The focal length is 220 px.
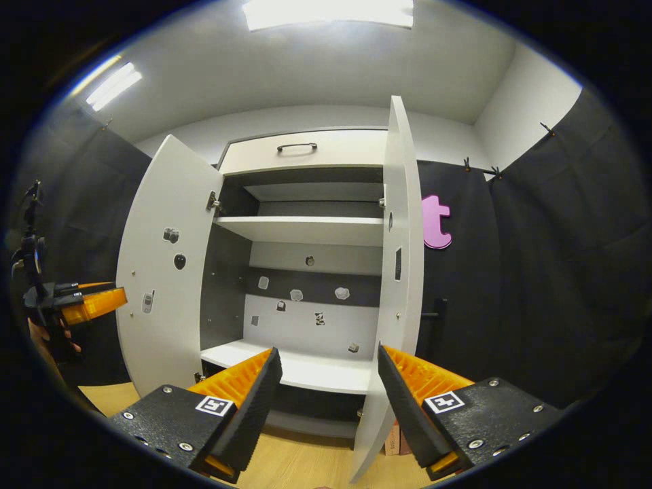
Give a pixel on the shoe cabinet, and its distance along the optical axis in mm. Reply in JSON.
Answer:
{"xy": [305, 149], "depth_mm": 558}

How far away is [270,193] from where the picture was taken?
2.557ft

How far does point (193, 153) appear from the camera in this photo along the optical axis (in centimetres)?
48.2

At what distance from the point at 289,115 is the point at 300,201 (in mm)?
1846

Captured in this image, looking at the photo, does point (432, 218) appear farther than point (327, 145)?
Yes

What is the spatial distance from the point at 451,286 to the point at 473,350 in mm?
376

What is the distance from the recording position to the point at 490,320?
0.745m

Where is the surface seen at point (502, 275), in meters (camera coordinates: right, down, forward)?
(0.870, 0.166, 0.802)

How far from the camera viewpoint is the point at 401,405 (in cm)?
7.5

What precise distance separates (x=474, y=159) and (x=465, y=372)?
6.800 feet

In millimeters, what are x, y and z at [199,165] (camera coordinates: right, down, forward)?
(-362, -259, 508)

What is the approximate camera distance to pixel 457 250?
890mm

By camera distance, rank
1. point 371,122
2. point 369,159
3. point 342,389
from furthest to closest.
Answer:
point 371,122
point 369,159
point 342,389

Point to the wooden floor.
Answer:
[298, 464]

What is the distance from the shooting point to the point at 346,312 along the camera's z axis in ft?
2.383

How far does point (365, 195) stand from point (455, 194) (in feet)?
1.999

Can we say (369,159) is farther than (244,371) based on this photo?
Yes

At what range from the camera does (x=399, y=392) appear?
0.275ft

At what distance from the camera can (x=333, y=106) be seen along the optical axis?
1.974m
